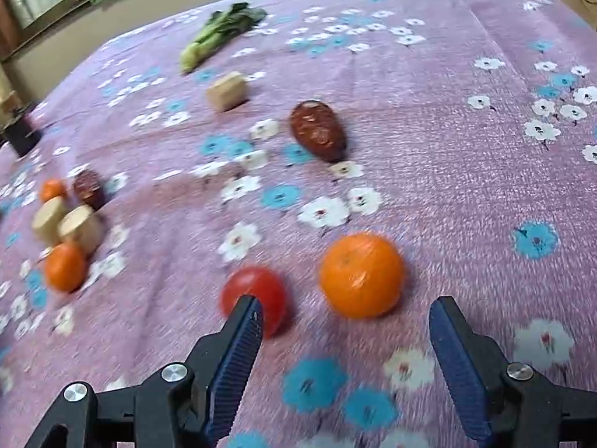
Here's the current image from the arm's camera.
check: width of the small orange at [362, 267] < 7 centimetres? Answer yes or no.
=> yes
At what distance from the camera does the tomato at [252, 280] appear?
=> 15 centimetres.
